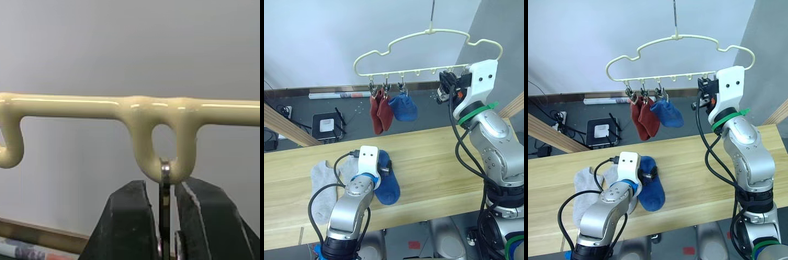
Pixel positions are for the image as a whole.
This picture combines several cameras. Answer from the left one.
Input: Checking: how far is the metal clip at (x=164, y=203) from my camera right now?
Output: Relative to the camera, the metal clip at (x=164, y=203) sits at a depth of 3.9 in.
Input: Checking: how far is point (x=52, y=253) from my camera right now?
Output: Relative to the camera, point (x=52, y=253) sits at a depth of 40.9 in.
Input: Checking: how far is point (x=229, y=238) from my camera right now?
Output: Relative to the camera, point (x=229, y=238) sits at a depth of 2.8 in.
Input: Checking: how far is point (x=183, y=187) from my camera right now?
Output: Relative to the camera, point (x=183, y=187) sits at a depth of 3.6 in.
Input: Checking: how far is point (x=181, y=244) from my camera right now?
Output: Relative to the camera, point (x=181, y=244) sits at a depth of 3.3 in.
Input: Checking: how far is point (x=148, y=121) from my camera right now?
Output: Relative to the camera, point (x=148, y=121) sits at a depth of 4.0 in.
